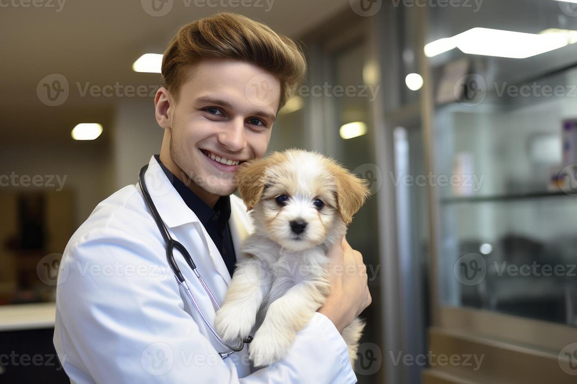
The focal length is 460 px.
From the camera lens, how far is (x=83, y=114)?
612 cm

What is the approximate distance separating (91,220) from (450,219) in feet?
8.62

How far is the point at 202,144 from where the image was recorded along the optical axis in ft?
4.99

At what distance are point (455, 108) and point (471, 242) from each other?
3.10 feet

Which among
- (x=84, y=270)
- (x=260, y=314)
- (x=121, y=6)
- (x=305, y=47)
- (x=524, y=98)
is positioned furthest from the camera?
(x=305, y=47)

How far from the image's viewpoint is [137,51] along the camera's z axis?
5184 mm

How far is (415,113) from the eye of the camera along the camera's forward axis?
12.8 feet

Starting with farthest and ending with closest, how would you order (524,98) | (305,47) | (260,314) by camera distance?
(305,47)
(524,98)
(260,314)

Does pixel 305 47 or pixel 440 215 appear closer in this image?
pixel 440 215

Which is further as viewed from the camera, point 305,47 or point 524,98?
point 305,47

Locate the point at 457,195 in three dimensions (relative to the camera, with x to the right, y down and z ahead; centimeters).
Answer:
(119, 3, 326)

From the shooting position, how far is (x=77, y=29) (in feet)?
14.9

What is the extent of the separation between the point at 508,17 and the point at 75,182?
525 centimetres

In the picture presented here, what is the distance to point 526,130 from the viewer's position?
2885 millimetres

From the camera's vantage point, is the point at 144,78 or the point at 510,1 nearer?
the point at 510,1

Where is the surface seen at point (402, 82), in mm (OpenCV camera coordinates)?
(1039, -999, 4227)

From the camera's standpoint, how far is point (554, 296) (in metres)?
2.58

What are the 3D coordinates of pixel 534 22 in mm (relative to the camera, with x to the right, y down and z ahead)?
(1449, -1000, 2734)

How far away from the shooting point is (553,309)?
2590 millimetres

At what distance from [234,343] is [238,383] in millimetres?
166

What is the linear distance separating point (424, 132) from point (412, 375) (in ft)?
7.29

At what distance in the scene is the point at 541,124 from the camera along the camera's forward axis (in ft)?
9.02

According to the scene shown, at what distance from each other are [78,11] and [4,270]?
3279 millimetres
